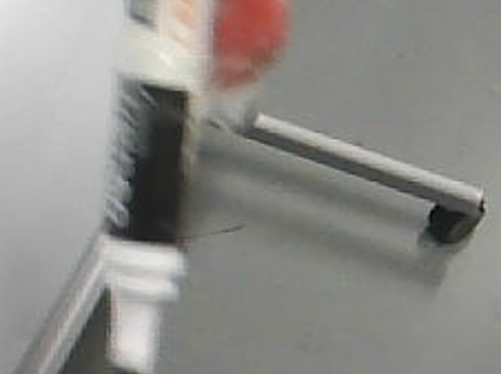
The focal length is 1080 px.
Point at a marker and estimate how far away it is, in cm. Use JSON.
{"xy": [167, 29], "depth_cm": 19.5}
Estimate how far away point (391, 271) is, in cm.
124.8
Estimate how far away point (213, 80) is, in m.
0.211
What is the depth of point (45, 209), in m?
0.454
